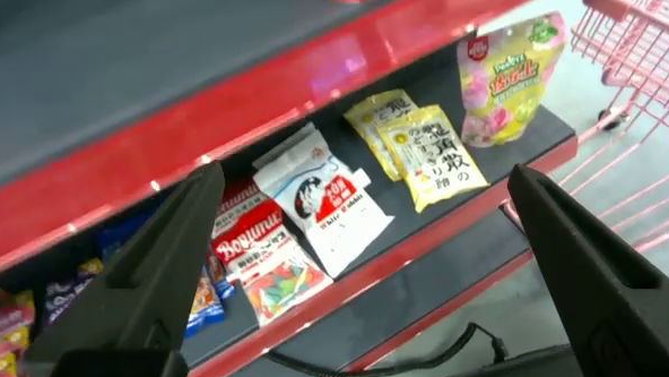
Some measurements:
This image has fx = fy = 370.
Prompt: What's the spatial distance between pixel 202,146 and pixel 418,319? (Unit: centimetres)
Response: Close to 84.6 cm.

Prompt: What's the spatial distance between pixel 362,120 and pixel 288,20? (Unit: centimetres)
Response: Close to 48.9 cm.

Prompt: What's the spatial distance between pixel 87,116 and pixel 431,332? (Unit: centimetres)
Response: Close to 101.2 cm.

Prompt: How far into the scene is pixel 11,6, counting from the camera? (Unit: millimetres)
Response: Looks like 330 mm.

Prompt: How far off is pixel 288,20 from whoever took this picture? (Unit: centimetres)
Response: I'd say 24.4 cm.

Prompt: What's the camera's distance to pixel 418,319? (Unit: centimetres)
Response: Roughly 93.5 cm from the viewpoint.

